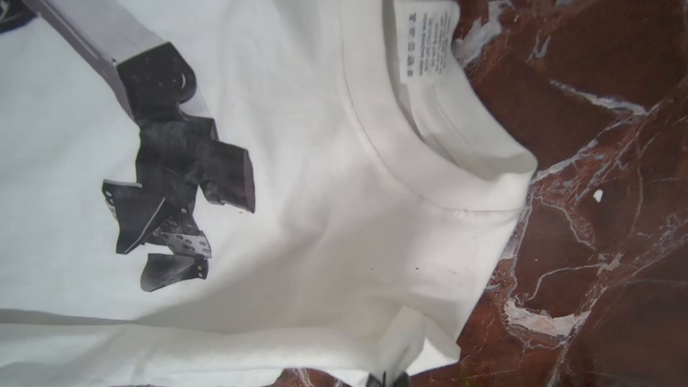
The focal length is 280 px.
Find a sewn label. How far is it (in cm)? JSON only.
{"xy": [426, 19], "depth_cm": 11.6}
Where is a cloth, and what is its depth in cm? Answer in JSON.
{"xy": [412, 163], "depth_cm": 15.6}
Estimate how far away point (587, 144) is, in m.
0.16
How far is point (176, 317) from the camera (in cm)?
21.2
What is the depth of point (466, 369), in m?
0.23
